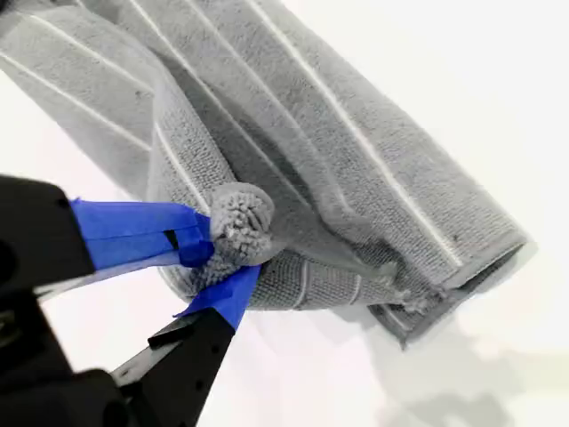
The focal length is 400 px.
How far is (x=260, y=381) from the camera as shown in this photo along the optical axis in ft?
0.846

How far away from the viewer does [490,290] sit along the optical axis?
0.171 m

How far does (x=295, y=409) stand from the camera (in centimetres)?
24.3

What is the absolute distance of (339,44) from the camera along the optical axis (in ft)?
0.661

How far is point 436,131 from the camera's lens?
177 millimetres

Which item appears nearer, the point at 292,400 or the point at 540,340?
the point at 540,340

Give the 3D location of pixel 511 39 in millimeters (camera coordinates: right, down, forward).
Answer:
(86, -67, 155)

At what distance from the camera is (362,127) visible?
0.169 m

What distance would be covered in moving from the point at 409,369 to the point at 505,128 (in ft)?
0.388

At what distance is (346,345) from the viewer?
218 mm

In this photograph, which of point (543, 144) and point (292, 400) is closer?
point (543, 144)

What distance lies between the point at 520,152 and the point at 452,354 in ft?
0.305

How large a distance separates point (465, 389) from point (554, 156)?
10.7 cm

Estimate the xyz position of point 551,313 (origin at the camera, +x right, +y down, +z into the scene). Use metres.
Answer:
(0.103, 0.039, 0.158)

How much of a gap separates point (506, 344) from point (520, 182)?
6.8 centimetres

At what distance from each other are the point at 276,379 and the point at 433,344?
106 millimetres

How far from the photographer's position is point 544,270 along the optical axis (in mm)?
158

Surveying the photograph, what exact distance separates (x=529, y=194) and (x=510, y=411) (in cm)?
9.3

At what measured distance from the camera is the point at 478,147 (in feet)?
0.548

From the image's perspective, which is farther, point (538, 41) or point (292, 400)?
point (292, 400)

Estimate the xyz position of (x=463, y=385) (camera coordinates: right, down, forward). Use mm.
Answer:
(80, 78, 183)
